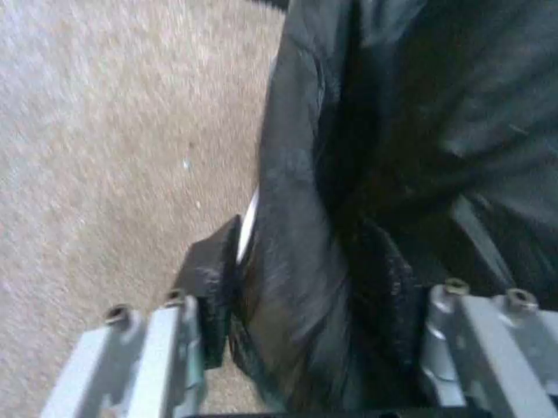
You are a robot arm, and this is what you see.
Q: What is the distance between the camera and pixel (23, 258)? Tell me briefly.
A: Depth: 277 mm.
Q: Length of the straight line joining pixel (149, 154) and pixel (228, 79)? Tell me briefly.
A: Straight line: 132 mm.
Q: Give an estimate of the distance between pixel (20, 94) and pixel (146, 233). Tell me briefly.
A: Approximately 178 mm.
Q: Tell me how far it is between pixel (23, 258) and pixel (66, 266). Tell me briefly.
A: roughly 37 mm
